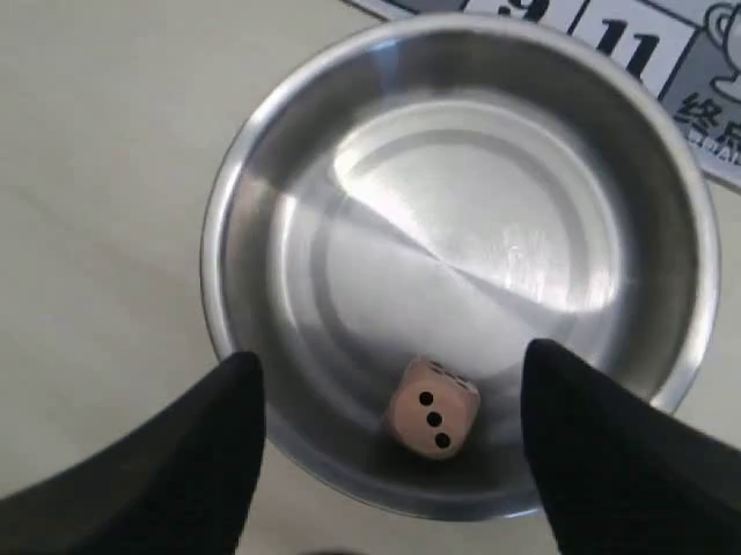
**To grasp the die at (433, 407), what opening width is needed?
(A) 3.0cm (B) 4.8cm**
(A) 3.0cm

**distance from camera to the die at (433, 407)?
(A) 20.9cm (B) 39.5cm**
(A) 20.9cm

